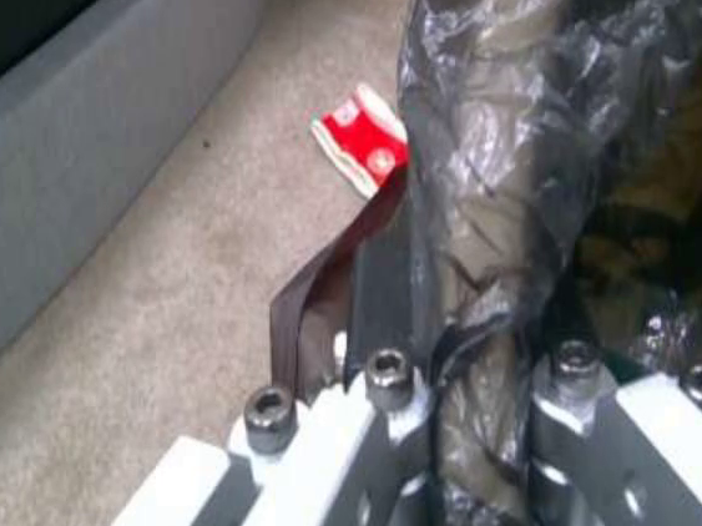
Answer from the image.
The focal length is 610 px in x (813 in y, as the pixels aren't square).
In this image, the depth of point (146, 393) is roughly 61 centimetres.
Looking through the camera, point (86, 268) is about 72 centimetres away.
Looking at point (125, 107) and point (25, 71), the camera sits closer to point (25, 71).
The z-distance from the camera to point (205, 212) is 77 centimetres.
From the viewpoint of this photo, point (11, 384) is 62 centimetres away.
